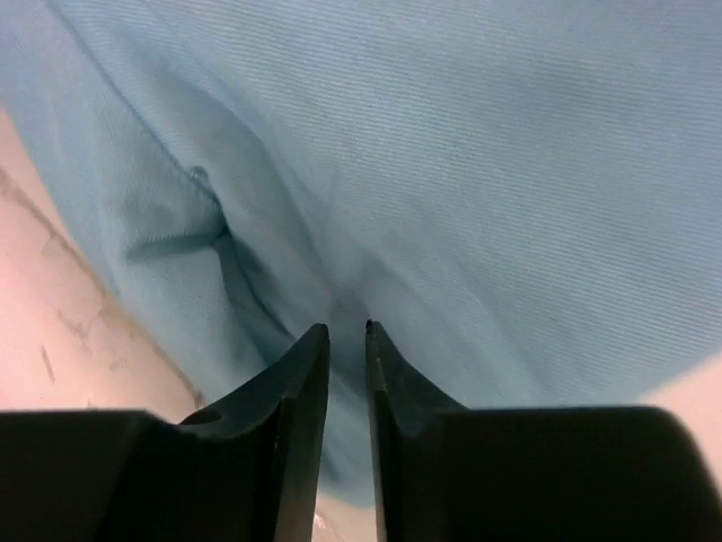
**Question:** the cloth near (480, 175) less than 5.1 inches from the end effector fingertips
Answer yes or no.
**Answer:** yes

